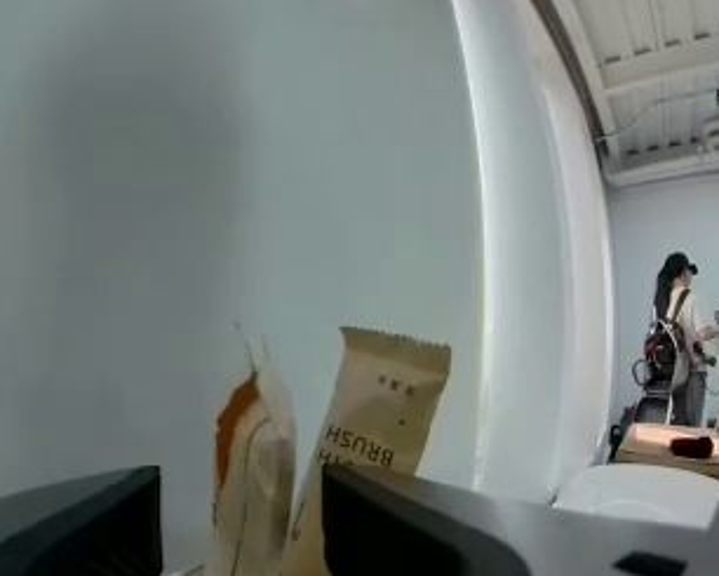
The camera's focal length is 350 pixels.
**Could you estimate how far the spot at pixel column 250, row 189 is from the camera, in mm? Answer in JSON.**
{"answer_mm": 401}

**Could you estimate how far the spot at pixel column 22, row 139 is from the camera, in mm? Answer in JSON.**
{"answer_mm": 205}

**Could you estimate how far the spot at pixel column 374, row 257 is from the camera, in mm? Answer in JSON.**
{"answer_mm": 581}

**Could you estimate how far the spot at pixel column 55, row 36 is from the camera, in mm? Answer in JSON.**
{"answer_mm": 223}

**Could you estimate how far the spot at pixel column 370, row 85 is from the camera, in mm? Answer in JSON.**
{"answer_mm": 633}

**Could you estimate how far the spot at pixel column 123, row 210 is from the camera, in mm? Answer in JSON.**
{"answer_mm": 280}

